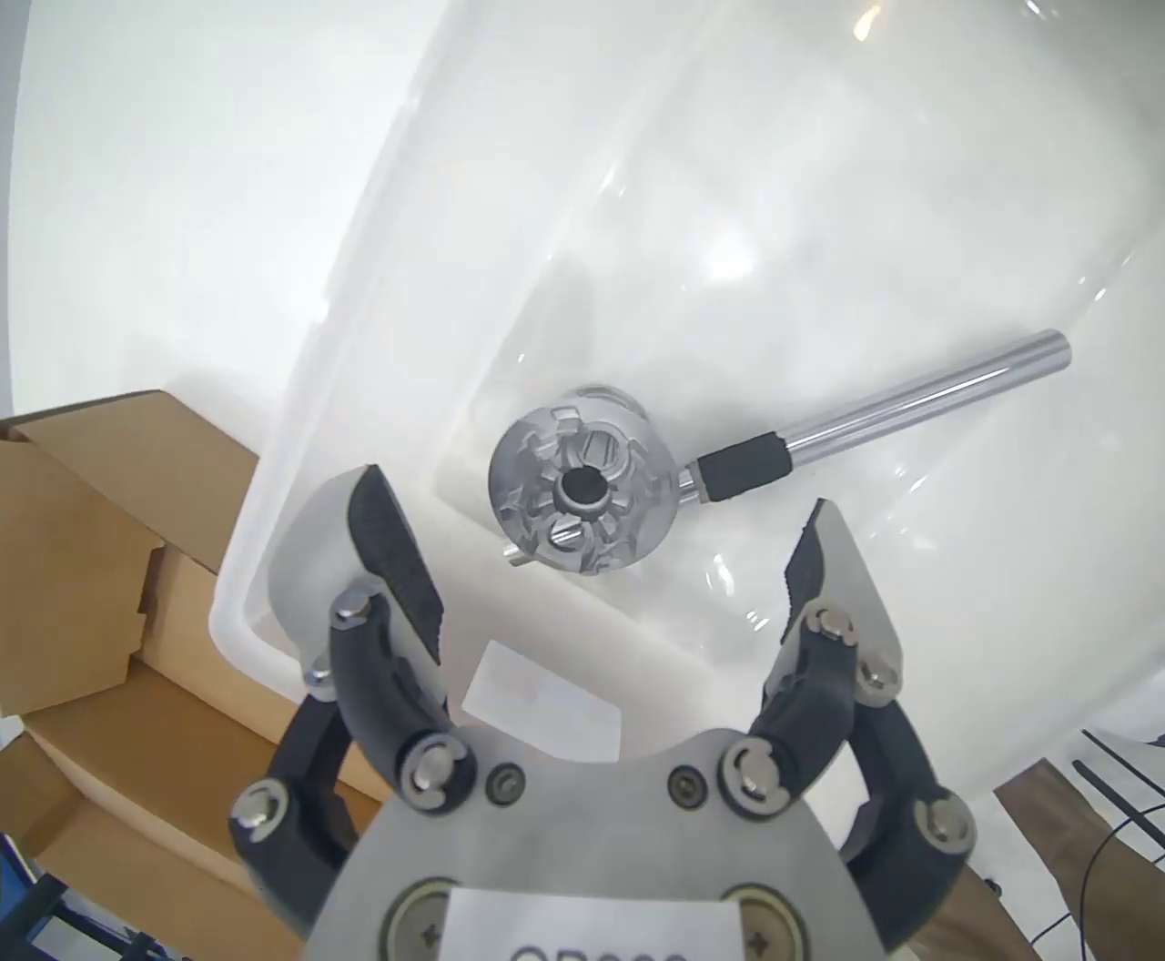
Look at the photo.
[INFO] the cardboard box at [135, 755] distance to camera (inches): 9.2
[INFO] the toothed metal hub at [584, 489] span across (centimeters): 5.5
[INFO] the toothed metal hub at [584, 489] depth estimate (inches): 5.1
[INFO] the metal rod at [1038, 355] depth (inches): 5.8
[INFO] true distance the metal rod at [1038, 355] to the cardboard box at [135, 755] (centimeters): 48.3
